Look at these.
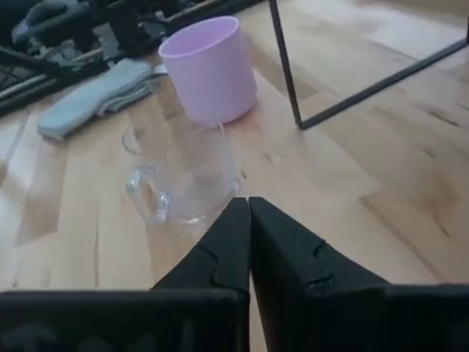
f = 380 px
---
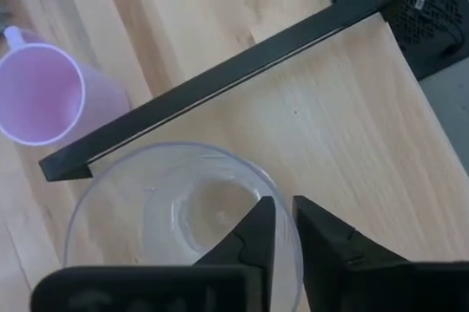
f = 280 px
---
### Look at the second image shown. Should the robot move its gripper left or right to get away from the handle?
right

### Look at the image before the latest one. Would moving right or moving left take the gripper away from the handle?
right

